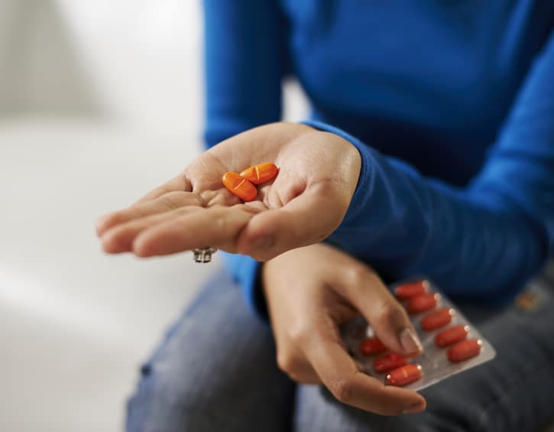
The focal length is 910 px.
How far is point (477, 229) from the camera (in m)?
0.547
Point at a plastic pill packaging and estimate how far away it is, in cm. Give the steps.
Location: (434, 338)
Edge pixels: (347, 347), (481, 335)
Apparent size = sqrt((481 - 347)^2 + (347 - 335)^2) = 135 px
Actual size: about 7.1 cm
Distance from the camera = focal length * actual size / apparent size = 910 * 7.1 / 135 = 47.9 cm
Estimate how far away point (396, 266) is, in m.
0.537
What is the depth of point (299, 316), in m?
0.501
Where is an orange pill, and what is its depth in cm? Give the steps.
Location: (403, 375)
Edge pixels: (384, 381), (420, 370)
Apparent size = sqrt((420 - 384)^2 + (381 - 370)^2) = 38 px
Actual size: about 1.9 cm
Distance from the camera = focal length * actual size / apparent size = 910 * 1.9 / 38 = 45.5 cm
